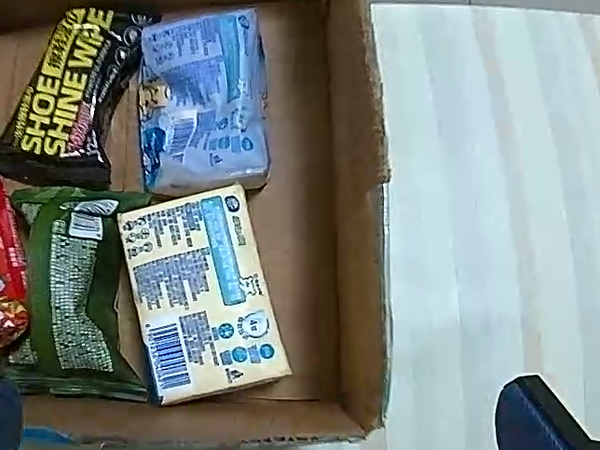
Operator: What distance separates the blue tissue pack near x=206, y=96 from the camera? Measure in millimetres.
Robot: 281
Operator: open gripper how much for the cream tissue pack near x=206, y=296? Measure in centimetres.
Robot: 6
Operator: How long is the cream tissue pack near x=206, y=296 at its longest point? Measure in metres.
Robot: 0.09
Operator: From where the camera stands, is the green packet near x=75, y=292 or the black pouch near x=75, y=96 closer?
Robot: green packet
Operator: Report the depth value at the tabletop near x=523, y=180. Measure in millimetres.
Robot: 309
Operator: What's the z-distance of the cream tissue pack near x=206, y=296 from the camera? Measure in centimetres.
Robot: 24
